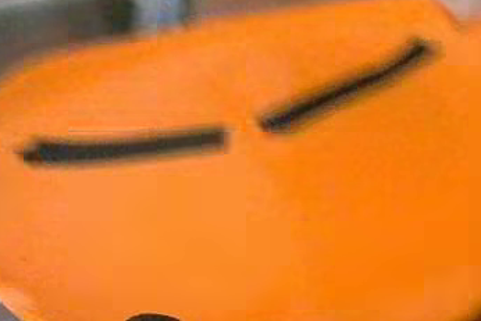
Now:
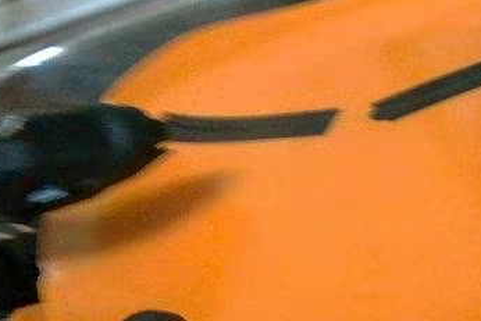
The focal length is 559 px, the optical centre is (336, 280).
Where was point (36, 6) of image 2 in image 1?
out of view
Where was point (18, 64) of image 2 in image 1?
out of view
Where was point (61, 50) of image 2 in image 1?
out of view
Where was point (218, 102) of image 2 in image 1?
[61, 100]
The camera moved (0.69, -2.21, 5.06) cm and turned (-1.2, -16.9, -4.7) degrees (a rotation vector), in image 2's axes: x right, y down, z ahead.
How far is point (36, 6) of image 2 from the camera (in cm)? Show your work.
Match in image 1: out of view, so can't triangulate
Estimated depth ≈ 55.0 cm
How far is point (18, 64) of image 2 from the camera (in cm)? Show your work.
Match in image 1: out of view, so can't triangulate
Estimated depth ≈ 49.5 cm
